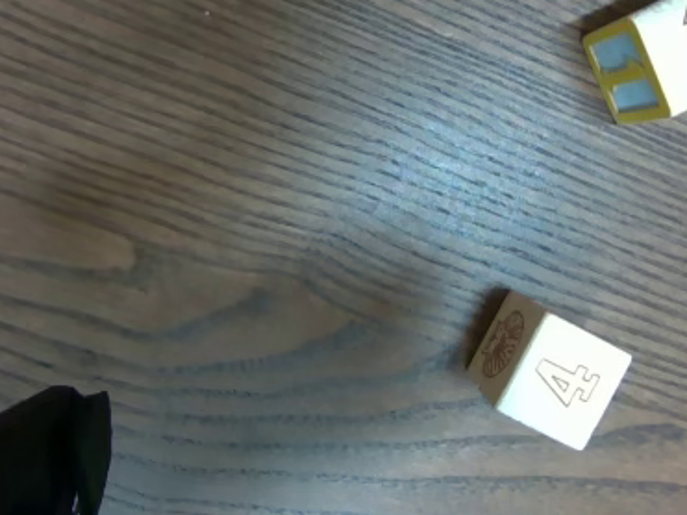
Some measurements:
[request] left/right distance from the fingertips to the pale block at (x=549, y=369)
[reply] right 4.5 cm
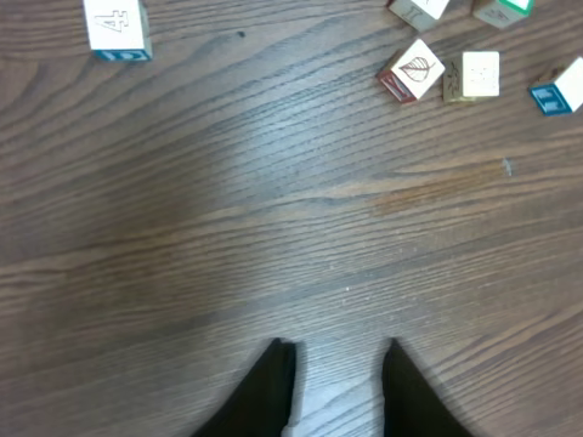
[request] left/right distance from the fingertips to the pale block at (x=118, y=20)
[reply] left 12.1 cm
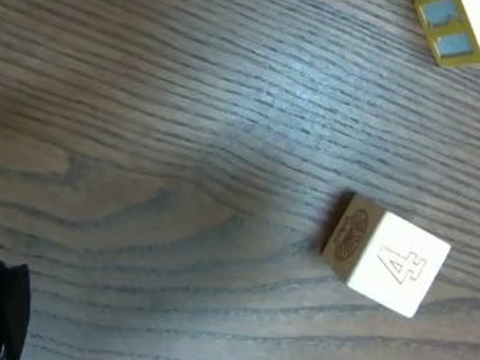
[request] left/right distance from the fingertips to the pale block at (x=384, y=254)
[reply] right 5.1 cm
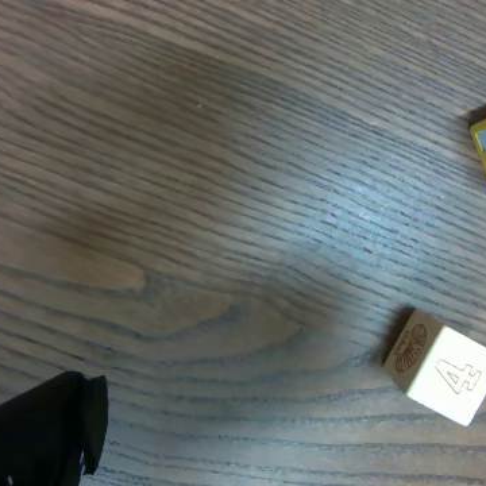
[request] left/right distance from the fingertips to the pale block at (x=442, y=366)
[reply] right 5.1 cm
